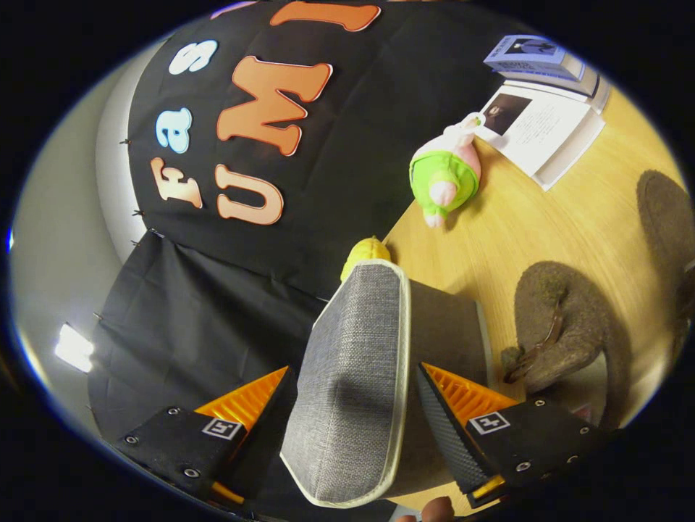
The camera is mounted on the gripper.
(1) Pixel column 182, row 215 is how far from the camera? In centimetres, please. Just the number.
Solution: 93.5
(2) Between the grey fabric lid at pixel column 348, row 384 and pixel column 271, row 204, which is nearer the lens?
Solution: grey fabric lid at pixel column 348, row 384
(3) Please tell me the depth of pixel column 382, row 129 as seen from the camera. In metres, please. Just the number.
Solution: 0.547
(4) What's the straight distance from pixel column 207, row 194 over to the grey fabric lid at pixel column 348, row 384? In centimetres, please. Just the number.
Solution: 98.0
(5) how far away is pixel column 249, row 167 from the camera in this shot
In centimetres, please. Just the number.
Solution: 70.0
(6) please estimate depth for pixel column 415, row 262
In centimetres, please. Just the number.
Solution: 48.9
